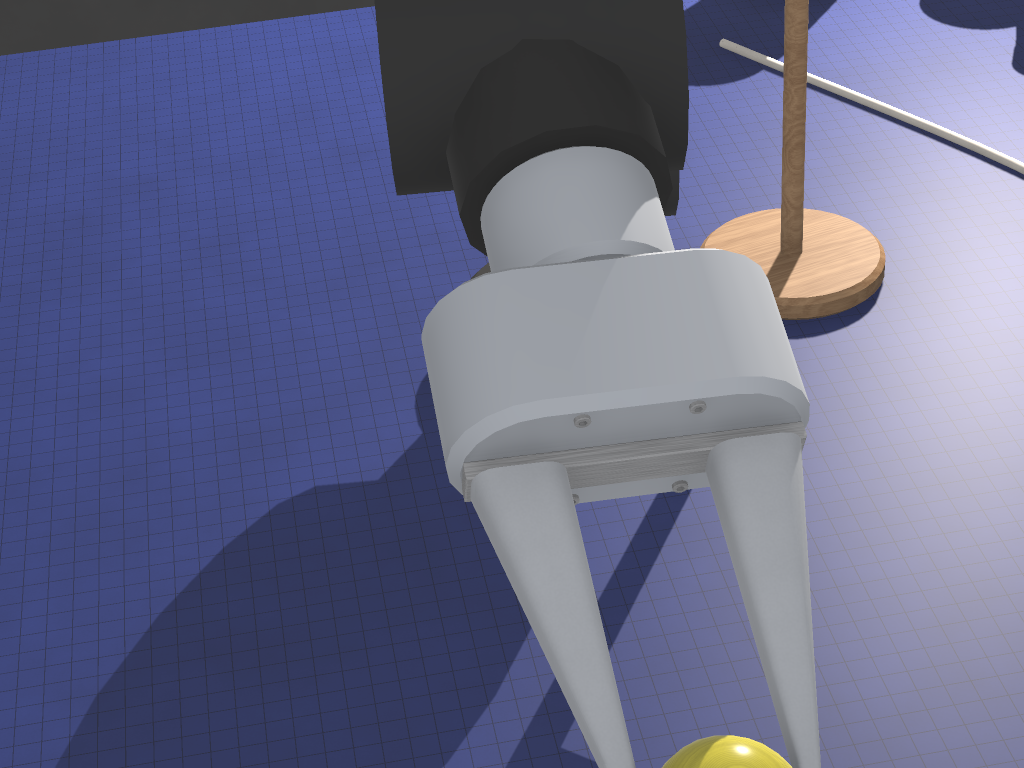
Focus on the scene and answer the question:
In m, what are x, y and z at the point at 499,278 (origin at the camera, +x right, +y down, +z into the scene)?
(-0.004, -0.031, 0.558)

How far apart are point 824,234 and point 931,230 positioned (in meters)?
0.07

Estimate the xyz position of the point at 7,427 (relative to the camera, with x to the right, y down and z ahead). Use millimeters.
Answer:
(-261, 23, 973)

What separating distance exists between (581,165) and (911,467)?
1.215 ft

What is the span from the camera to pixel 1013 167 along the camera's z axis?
1.12 m

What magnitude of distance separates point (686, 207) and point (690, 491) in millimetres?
272

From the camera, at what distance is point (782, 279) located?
101.5 cm

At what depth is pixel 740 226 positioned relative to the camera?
106.4cm

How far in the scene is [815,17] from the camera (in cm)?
132.2

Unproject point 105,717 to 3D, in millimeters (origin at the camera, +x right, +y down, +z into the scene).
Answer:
(-171, 140, 792)

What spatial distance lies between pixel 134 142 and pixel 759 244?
43.5 centimetres

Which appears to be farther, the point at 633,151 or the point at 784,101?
the point at 784,101

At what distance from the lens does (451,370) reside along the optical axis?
551 mm

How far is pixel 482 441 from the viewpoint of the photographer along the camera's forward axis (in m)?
0.54

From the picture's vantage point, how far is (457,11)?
60.9cm

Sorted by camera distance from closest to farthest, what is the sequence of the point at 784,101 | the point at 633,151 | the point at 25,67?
the point at 633,151 < the point at 784,101 < the point at 25,67

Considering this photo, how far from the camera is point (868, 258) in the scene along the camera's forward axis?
1027 millimetres

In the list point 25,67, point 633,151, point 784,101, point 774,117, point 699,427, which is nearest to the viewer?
point 699,427

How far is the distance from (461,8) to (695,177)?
1.803ft

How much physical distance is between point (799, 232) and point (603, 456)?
507 mm

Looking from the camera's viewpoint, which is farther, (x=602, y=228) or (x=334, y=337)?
(x=334, y=337)

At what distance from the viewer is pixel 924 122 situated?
1.17 m
